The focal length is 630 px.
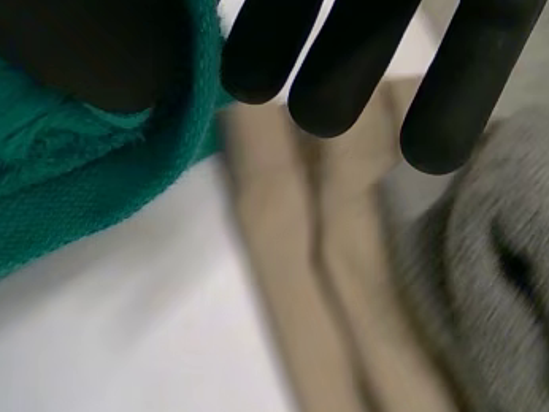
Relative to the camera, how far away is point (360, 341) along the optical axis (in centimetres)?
25.7

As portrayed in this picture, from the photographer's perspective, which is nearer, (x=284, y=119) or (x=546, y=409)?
(x=546, y=409)

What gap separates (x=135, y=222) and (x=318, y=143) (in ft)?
0.285

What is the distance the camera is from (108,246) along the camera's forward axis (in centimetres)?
21.6

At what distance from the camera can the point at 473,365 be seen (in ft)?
0.767

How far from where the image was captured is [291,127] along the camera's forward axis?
0.895 feet

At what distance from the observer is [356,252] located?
261mm

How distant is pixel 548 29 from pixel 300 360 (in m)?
0.454

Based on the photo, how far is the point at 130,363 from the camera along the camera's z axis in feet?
0.683

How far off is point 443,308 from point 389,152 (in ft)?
0.241

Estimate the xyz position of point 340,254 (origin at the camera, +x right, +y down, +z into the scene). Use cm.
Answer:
(2.7, 1.9, 26.2)

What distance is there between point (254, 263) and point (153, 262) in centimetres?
5.1

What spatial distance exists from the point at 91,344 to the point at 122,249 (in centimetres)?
3.6

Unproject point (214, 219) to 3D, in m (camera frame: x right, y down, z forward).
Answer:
(-0.025, 0.005, 0.262)

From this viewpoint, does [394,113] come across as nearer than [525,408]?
No

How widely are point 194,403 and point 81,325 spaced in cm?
5.2

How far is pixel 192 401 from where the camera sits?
22.3cm

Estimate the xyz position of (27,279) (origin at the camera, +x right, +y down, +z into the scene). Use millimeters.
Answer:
(-75, 22, 188)

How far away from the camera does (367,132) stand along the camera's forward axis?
0.272m

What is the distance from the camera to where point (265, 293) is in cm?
26.4
